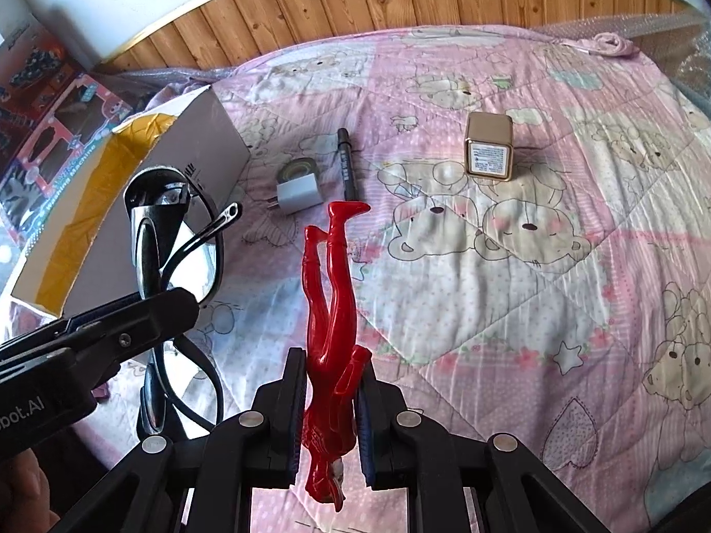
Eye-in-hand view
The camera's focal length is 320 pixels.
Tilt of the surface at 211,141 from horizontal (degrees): 89
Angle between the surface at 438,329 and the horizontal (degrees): 0
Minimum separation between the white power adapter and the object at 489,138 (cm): 14.4
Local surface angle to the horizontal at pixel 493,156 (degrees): 90
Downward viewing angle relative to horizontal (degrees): 56
